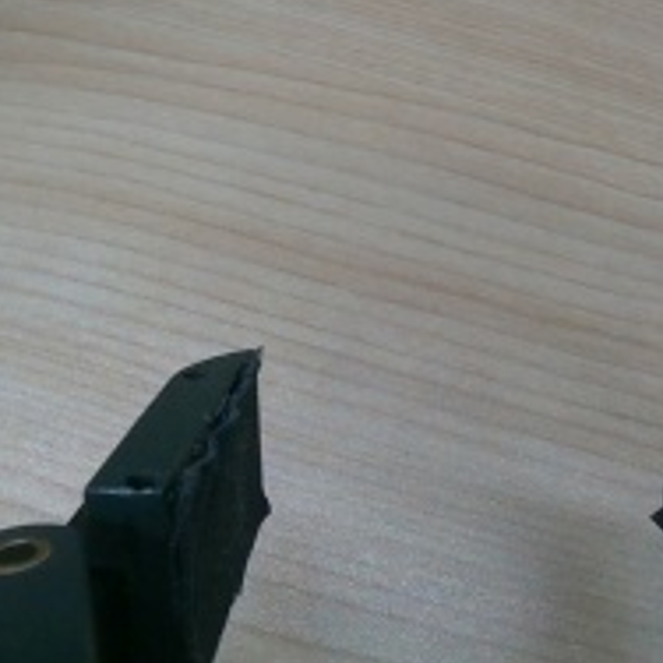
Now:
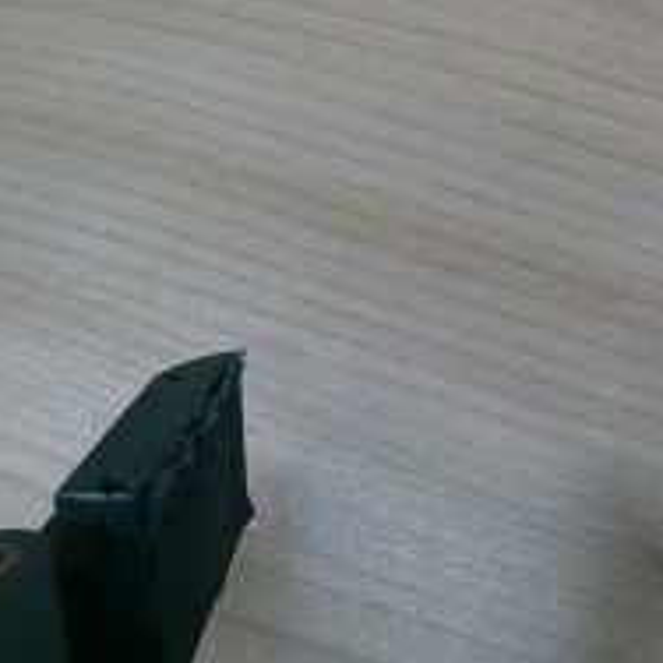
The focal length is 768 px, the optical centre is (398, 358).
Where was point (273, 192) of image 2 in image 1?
[244, 241]
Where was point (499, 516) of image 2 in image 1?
[453, 520]
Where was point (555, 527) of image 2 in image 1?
[503, 527]
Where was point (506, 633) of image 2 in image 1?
[461, 621]
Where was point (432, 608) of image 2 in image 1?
[396, 602]
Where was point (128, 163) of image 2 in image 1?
[113, 219]
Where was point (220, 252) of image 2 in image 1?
[198, 296]
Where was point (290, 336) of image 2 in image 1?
[264, 369]
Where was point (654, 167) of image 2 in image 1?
[583, 208]
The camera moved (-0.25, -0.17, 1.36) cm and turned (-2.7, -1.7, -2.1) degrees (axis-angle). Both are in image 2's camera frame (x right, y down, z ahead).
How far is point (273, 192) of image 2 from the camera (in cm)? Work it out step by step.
In image 1: (244, 241)
Lens distortion: small
Without the rotation = (244, 241) rotated by (2.7, 1.7, 2.1) degrees = (271, 199)
Parallax in y = 199 - 192 = 7 px, too small to triangulate
Depth by eye: about 13.8 cm
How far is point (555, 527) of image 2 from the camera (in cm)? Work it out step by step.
In image 1: (503, 527)
Lens distortion: small
Without the rotation = (503, 527) rotated by (2.7, 1.7, 2.1) degrees = (520, 494)
Parallax in x = 520 - 555 = -35 px
Pixels from centre = 520 - 398 = 122 px
Depth = (focal length * move right - pixels from centre * move ahead) / parallax = (768 * (-0.25) - 122 * 1.36) / (-35) = (-192 - 165.92) / (-35) = -357.92 / (-35) = 10.2 cm
